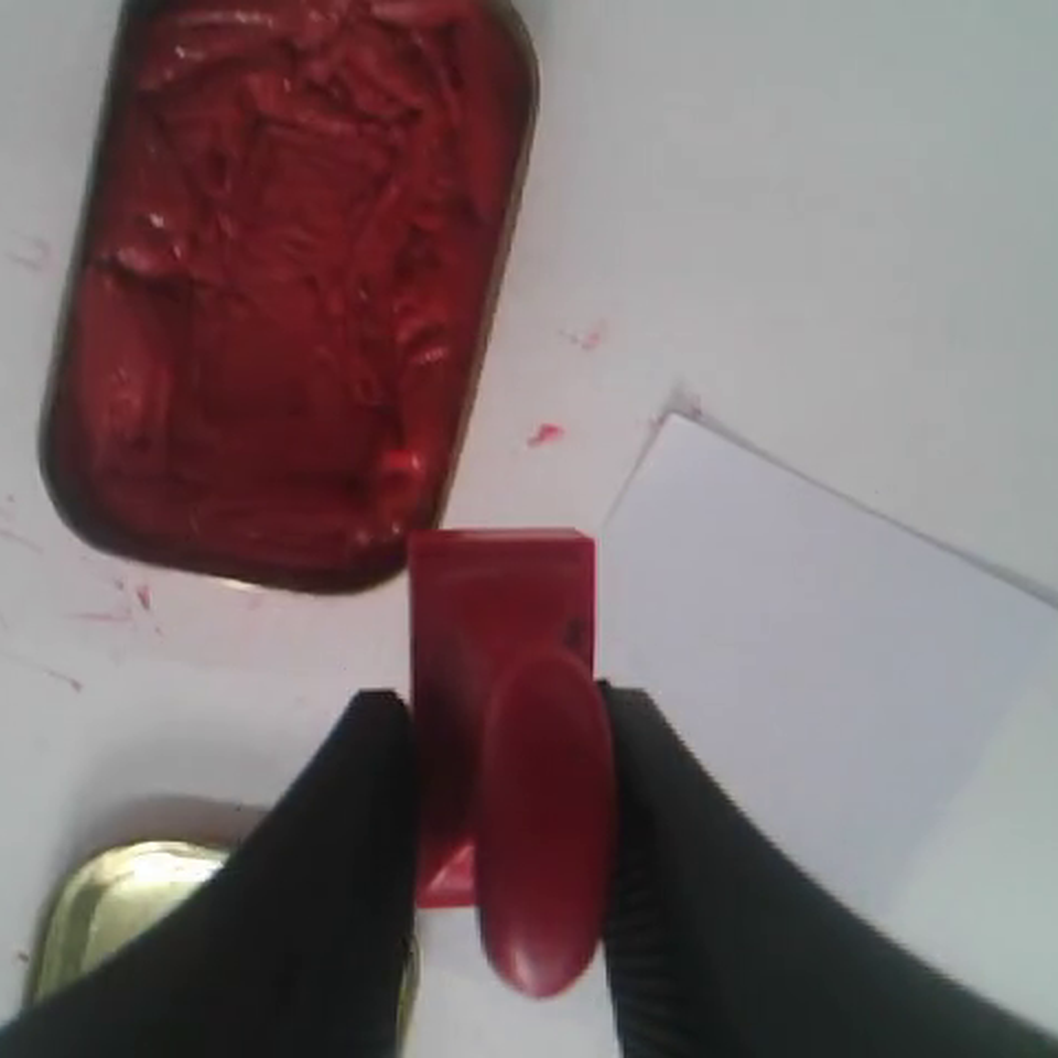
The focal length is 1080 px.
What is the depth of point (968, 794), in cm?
26.1
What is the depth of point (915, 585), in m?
0.255
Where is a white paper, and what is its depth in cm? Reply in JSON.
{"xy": [836, 662], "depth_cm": 25.7}
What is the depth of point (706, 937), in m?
0.072
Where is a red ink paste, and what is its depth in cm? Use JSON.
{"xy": [314, 159], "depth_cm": 22.7}
